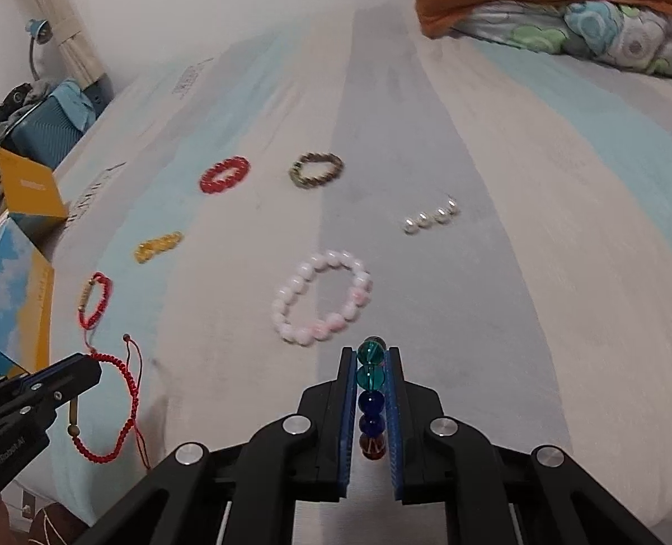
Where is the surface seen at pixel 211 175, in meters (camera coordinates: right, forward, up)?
(-0.168, 0.426, 0.127)

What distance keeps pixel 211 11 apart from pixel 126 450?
1328mm

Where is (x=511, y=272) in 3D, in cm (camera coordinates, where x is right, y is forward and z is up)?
(12.3, 22.1, 0.0)

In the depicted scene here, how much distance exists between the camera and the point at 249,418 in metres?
0.205

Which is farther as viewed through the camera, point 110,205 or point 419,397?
point 110,205

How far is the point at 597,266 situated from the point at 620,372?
8.5 cm

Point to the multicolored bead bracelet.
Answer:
(371, 386)

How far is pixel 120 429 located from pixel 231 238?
204mm

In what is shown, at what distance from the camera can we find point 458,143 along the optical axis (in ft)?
1.102

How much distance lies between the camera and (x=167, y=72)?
1.012 m

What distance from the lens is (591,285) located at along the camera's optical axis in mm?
195

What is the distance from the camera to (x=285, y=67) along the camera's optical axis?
2.348 feet

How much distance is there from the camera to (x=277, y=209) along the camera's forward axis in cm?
33.1

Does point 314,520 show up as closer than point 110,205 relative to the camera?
Yes

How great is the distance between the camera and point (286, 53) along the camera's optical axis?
2.595 feet

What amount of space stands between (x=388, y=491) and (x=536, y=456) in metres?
0.131

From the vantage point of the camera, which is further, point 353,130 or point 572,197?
point 353,130

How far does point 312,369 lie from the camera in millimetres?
217
